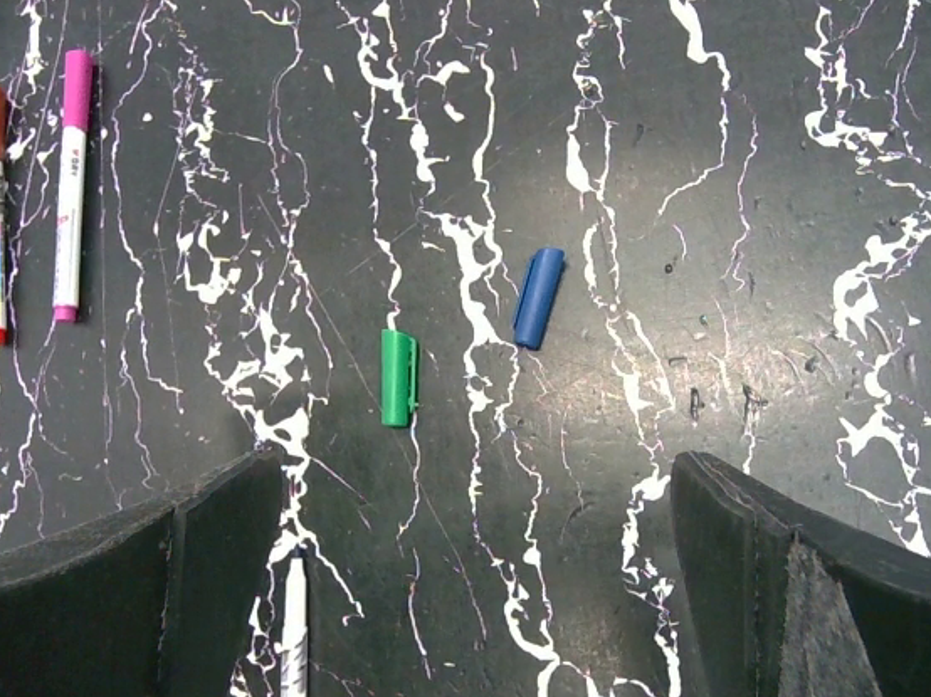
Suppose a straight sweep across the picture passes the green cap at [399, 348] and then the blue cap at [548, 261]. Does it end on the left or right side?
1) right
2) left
1

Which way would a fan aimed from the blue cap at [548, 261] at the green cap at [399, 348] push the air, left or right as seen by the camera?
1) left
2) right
1

